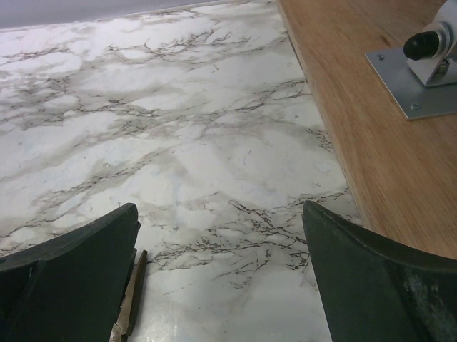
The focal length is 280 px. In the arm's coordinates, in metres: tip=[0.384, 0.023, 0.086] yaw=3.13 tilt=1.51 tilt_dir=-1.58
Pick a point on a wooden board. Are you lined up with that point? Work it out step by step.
Wooden board: at (398, 162)
Where the gripper would land if lowered vertically: (232, 257)
Offset right in the picture ≈ 0.136 m
Offset up in the picture ≈ 0.066 m
Picture right, in the arm's axes = (cos(yaw), sin(yaw)) = (cos(3.13), sin(3.13)) = (-1.000, 0.012)
Picture up, in the arm's axes = (-sin(yaw), cos(yaw)) = (-0.012, -1.000)
Move = offset right × picture right + offset up × picture up = 0.136 × (-1.000, 0.012) + 0.066 × (-0.012, -1.000) = (-0.137, -0.064) m
New position = tip + move = (0.384, 0.023) + (-0.137, -0.064) = (0.247, -0.041) m
Distance to move = √((-0.137)² + (-0.064)²) = 0.151 m
Lined up (within 0.02 m)? 0.151 ≥ 0.02, so no
